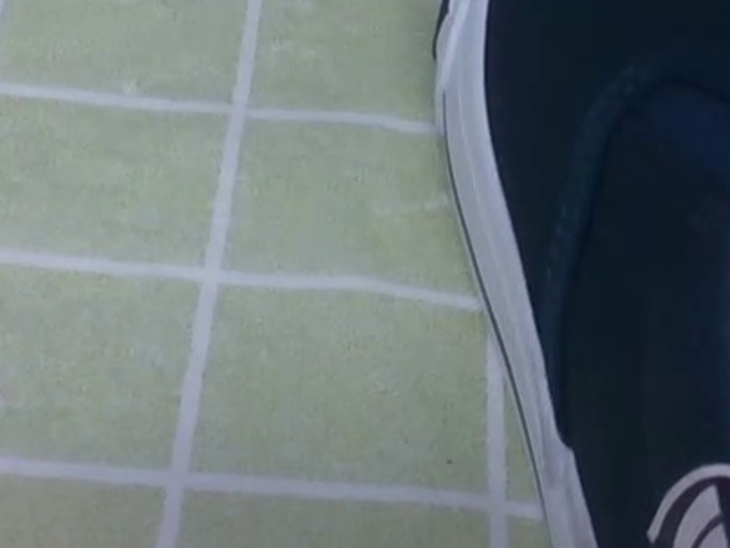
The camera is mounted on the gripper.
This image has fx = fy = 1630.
Tell which is farther away: the spot at column 418, row 362 or the spot at column 707, row 297.
The spot at column 418, row 362.

How far back from the lens is the spot at column 640, row 210 in meters?
0.220 m.

Depth estimate for the spot at column 47, row 245, please. Measure in meters.
0.273 m.

I want to know how far the spot at column 429, row 96 is from the camera. Measure in meters.
0.305 m.

Tell me how far into the scene the spot at column 177, row 170 sits, measured from the camera. Measure in meters.
0.286 m.

